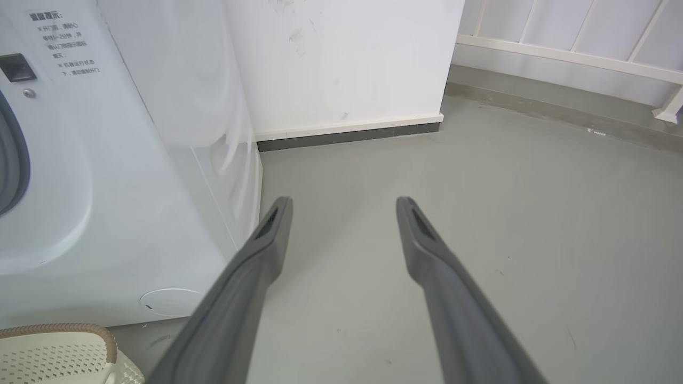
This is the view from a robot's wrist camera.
camera to the white wall at x=347, y=64 distance pls
Report lengths in millimeters. Return JSON.
=> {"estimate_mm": 806}
Depth estimate for the white railing at x=572, y=54, please. Report lengths in millimeters. Return JSON.
=> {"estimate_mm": 1151}
What's the camera depth reading for pixel x=355, y=303? Report lengths in millimeters. Return JSON.
=> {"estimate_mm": 533}
Find the depth of pixel x=453, y=341. Report lengths in millimeters. Return JSON.
=> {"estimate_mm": 65}
